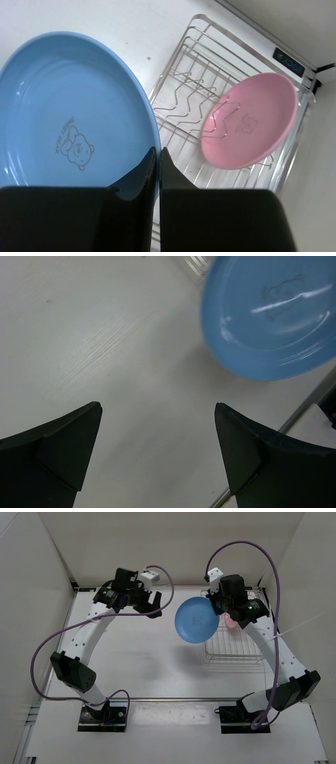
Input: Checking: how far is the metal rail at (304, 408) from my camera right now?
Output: about 48.4 cm
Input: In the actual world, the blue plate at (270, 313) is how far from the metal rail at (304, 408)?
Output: about 36.5 cm
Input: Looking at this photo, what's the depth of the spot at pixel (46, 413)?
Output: about 38.4 cm
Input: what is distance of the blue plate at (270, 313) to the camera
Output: about 22.3 cm
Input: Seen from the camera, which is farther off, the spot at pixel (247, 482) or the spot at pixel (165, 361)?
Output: the spot at pixel (165, 361)
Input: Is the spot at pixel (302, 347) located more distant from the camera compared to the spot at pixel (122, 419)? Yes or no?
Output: no
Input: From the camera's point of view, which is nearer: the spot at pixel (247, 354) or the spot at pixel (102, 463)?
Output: the spot at pixel (247, 354)
